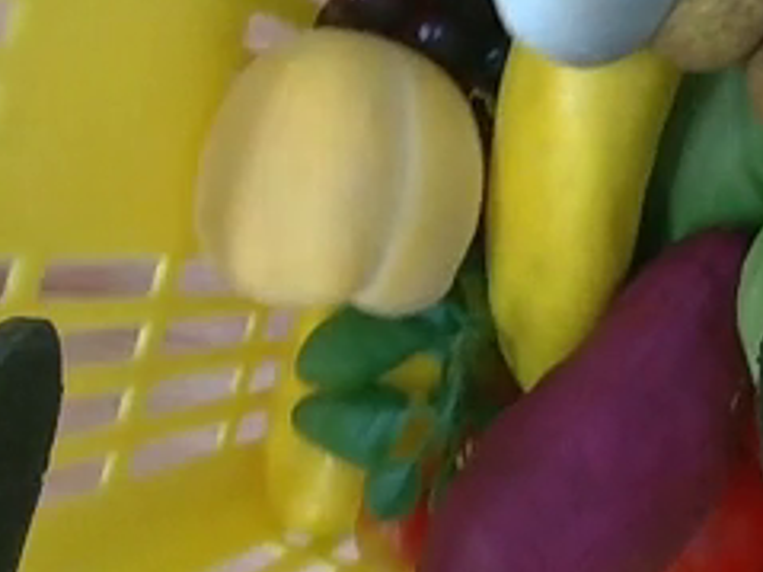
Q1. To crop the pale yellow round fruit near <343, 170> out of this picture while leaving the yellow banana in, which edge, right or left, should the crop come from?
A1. left

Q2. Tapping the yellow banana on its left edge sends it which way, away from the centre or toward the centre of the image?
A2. away from the centre

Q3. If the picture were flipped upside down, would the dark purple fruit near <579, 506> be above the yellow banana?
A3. yes

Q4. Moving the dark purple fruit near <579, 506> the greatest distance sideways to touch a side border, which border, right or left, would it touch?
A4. left

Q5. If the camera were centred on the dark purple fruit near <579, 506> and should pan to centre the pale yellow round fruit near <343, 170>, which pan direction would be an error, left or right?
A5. right

